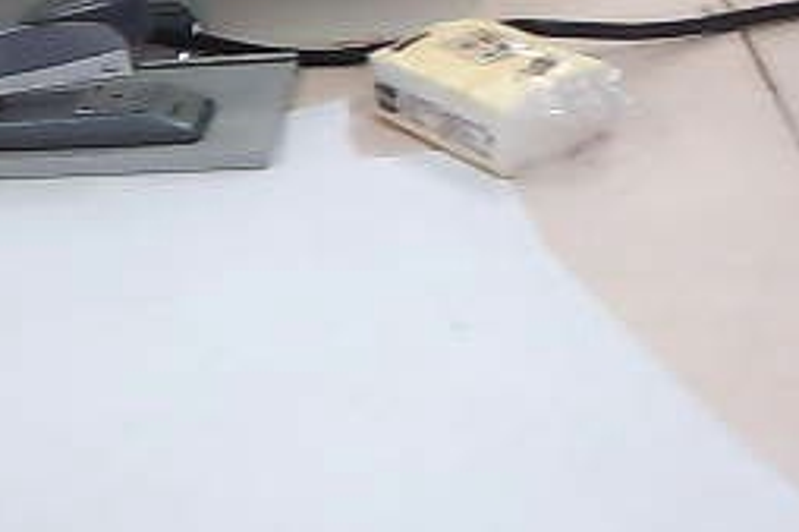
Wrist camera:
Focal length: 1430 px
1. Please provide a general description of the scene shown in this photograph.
The photograph shows a light-coloured surface largely covered in the foreground by pale, paper-like material. Behind it are a small packet in clear wrapping and a dark stapler-like object resting on a flat grey item. A dark cable runs along the back of the surface.
2. Estimate the camera's range to the small yellowish packet located at <495, 89>. Give it in millimeters. Digits only.
487
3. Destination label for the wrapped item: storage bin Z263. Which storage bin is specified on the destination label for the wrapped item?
Storage bin Z263
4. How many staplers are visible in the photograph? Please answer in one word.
One
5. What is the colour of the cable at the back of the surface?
The cable is black.
